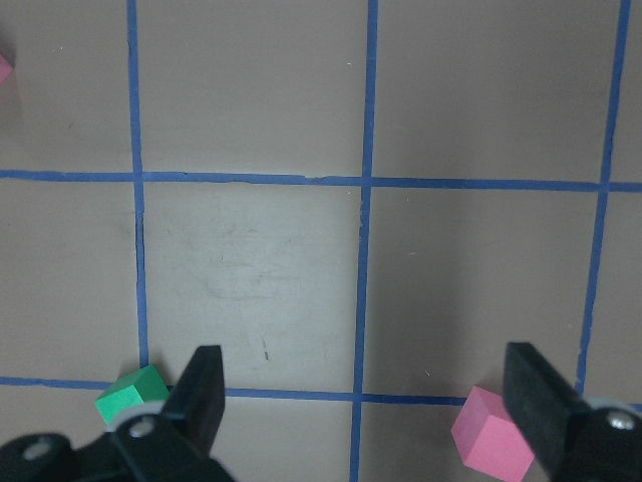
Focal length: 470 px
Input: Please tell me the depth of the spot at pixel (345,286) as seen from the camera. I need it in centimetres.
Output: 50.1 cm
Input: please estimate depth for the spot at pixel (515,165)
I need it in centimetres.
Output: 47.3 cm
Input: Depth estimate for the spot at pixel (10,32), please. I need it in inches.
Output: 18.5 in
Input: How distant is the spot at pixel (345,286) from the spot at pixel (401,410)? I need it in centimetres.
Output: 15.4 cm
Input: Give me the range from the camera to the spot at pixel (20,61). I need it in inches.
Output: 18.7 in
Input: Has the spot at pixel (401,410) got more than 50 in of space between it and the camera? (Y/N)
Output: N
